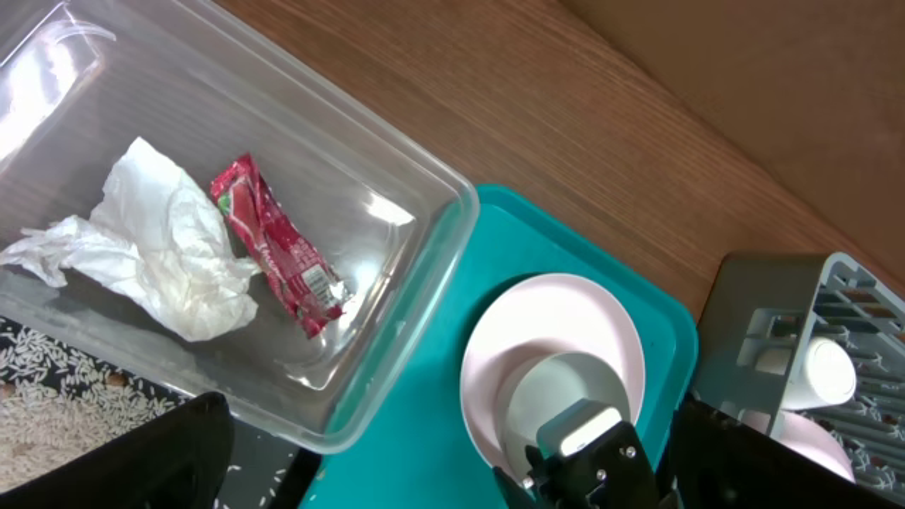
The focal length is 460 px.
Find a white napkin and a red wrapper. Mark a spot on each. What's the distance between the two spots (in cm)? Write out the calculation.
White napkin: at (149, 246), depth ~ 28.5 cm
Red wrapper: at (306, 284), depth ~ 32.1 cm
Offset in the image plane ~ 9.1 cm
Depth offset = 32.1 - 28.5 = 3.6 cm
Total distance = sqrt(offset in the image plane**2 + depth offset**2) = sqrt(9.1**2 + 3.6**2) = 9.8 cm
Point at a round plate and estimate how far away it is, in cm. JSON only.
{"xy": [557, 316], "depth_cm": 42.0}
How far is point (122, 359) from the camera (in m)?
0.24
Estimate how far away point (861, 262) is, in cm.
57.7
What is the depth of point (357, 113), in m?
0.27
